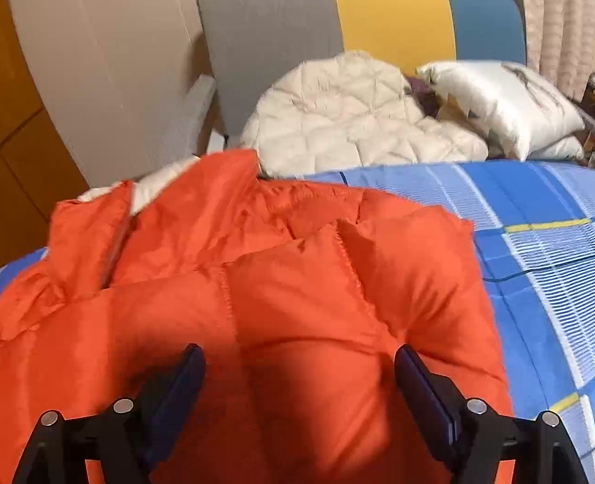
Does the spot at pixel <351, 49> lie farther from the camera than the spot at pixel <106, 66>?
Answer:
No.
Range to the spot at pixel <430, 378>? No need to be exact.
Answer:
Estimated at 0.08 m.
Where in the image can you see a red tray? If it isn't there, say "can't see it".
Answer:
can't see it
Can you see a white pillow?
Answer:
Yes.
